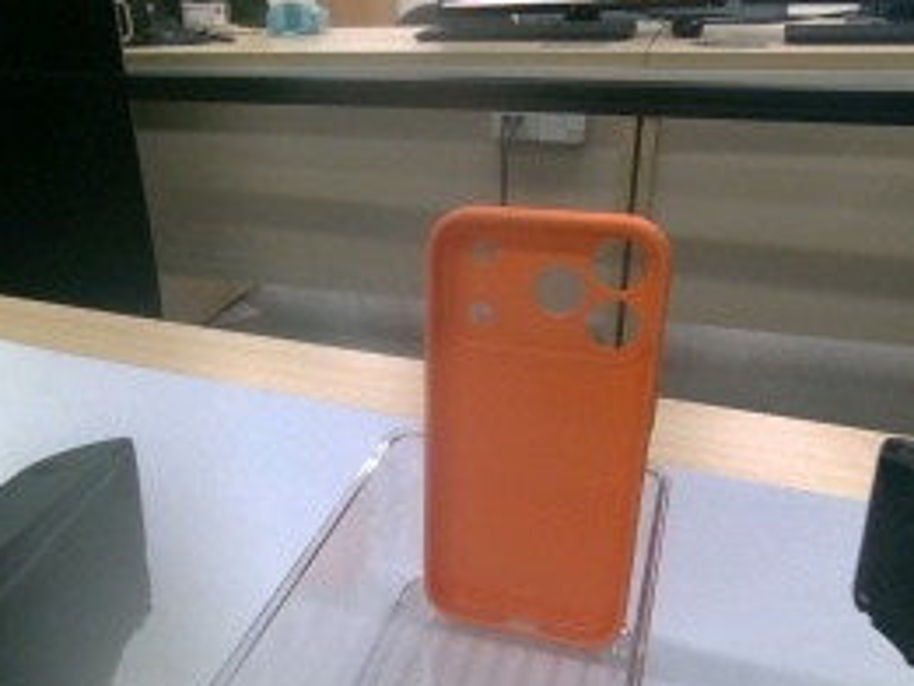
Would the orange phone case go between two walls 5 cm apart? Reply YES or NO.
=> NO.
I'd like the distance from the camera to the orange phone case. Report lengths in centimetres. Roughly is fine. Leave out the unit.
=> 24
